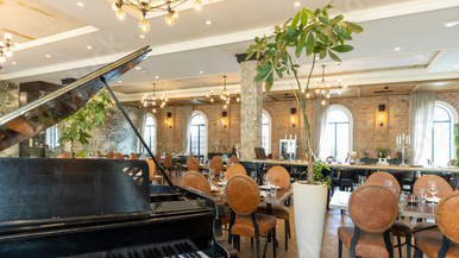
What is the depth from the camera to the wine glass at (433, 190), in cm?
315.9
